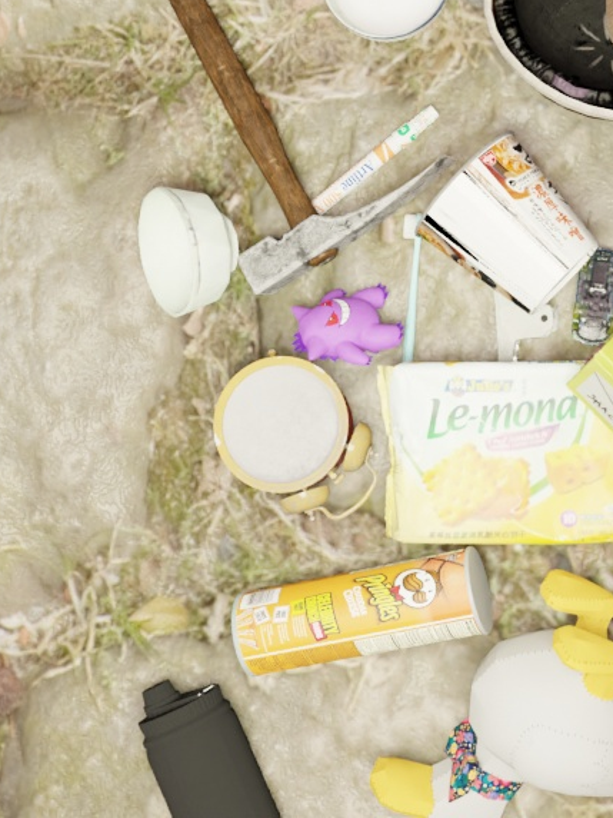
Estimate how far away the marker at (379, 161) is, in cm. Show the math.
Opposite edges: (315, 210), (435, 109)
Actual size across the view ≈ 14.5 cm
Apparent size = √((435 − 315)² + (210 − 109)²) = 157 px
Focal length ≈ 1310 px
Distance from the camera = focal length × actual size ÷ apparent size = 1310 × 14.5 ÷ 157 = 121.0 cm
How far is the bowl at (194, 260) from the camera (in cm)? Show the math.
Opposite edges: (177, 188), (177, 317)
Actual size across the view ≈ 11.7 cm
Apparent size = 317 − 188 = 129 px
Distance from the camera = focal length × actual size ÷ apparent size = 1310 × 11.7 ÷ 129 = 118.8 cm
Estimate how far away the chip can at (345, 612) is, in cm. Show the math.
Opposite edges: (231, 639), (489, 585)
Actual size across the view ≈ 23.0 cm
Apparent size = √((489 − 231)² + (639 − 585)²) = 264 px
Distance from the camera = focal length × actual size ÷ apparent size = 1310 × 23.0 ÷ 264 = 114.1 cm
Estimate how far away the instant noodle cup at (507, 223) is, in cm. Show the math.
Opposite edges: (454, 174), (568, 281)
Actual size across the view ≈ 13.5 cm
Apparent size = √((568 − 454)² + (281 − 174)²) = 156 px
Distance from the camera = focal length × actual size ÷ apparent size = 1310 × 13.5 ÷ 156 = 113.4 cm
